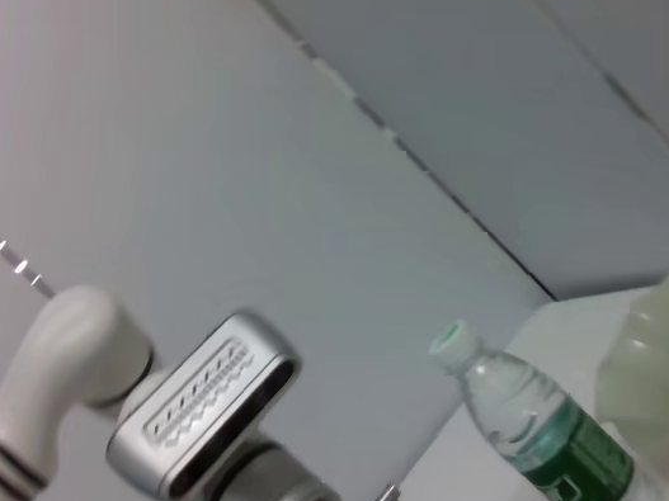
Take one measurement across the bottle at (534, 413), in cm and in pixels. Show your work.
True size ≈ 5.8 cm
Edges: (497, 453), (560, 388)
Size in pixels = √((560 − 497)² + (453 − 388)²) = 91 px
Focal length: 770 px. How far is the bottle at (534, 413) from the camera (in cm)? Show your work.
Distance from the camera = focal length × true size / size in pixels = 770 × 5.8 / 91 = 49.1 cm
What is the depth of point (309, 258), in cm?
91.4
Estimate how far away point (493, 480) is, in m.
0.718
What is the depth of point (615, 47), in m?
0.571
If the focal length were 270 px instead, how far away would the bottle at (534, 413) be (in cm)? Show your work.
Distance from the camera = focal length × true size / size in pixels = 270 × 5.8 / 91 = 17.2 cm
